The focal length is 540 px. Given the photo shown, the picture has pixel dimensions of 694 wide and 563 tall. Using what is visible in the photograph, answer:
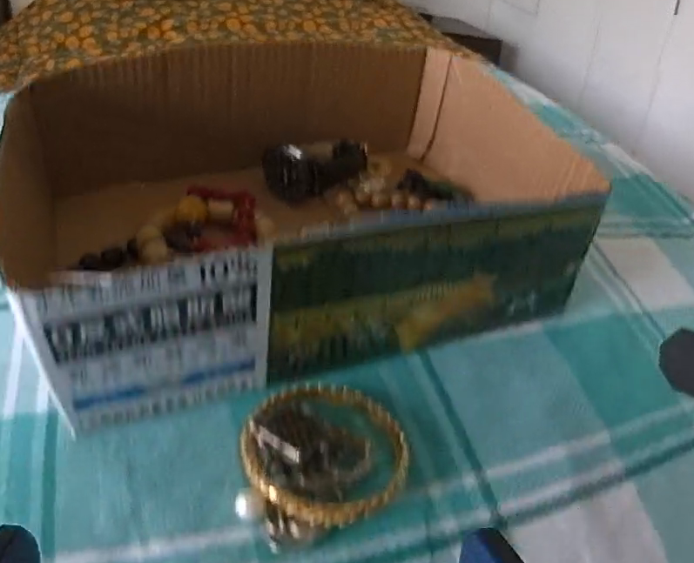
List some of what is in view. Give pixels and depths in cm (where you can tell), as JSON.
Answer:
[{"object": "coiled gold twisted-rope bangle", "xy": [326, 455]}, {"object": "small pearl-like bead", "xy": [247, 505], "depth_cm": 17.9}]

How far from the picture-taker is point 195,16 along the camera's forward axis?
1.74 m

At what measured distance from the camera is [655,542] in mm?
195

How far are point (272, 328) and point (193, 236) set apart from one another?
0.10 metres

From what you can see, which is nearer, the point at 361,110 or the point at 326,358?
the point at 326,358

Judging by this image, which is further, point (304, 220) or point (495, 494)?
point (304, 220)

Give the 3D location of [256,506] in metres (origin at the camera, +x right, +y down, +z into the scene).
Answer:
(-0.031, 0.081, 0.179)

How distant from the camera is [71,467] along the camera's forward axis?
0.606 ft

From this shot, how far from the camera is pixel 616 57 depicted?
198.6cm

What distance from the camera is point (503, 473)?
21.4cm

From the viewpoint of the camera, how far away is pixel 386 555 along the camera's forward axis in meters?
0.18

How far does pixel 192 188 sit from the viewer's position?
0.33 metres

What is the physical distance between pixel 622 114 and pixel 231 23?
1.61 meters

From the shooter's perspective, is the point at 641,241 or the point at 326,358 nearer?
the point at 326,358

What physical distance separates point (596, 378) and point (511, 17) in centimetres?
279.6

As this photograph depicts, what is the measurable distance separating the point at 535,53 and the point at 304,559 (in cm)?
278.1

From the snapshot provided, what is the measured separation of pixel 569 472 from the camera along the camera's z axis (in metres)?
0.22

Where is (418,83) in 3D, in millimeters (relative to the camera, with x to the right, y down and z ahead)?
(59, -152, 394)
